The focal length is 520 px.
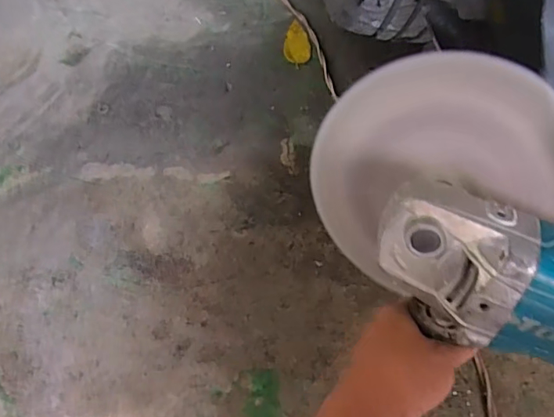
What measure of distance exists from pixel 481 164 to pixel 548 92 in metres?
0.073

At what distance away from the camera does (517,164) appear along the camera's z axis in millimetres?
411

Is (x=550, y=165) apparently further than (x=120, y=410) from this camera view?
No

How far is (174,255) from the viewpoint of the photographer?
65.0 cm

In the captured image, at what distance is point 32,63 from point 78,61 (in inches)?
2.76

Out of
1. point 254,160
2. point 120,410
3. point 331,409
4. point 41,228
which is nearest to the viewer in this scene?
point 331,409

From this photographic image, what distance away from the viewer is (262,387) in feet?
1.868

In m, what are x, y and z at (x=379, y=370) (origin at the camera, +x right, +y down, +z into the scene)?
(0.069, 0.109, 0.350)

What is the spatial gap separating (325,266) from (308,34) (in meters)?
0.442

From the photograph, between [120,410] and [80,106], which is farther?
[80,106]

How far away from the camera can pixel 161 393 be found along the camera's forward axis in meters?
0.560

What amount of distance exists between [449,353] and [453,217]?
101 millimetres

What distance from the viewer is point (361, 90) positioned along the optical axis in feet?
1.436

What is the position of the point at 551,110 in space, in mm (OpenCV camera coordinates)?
(201, -72, 383)

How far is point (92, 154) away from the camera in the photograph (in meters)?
0.731

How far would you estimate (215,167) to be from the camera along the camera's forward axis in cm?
72.7

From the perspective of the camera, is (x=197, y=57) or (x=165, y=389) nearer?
(x=165, y=389)

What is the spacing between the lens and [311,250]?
66.4cm

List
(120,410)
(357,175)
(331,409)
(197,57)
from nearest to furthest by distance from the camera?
(331,409), (357,175), (120,410), (197,57)

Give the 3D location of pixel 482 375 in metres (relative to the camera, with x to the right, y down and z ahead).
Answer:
(0.233, 0.189, 0.590)

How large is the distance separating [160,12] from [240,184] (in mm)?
397

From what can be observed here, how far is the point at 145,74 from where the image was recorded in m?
0.826

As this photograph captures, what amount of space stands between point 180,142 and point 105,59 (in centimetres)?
22.1
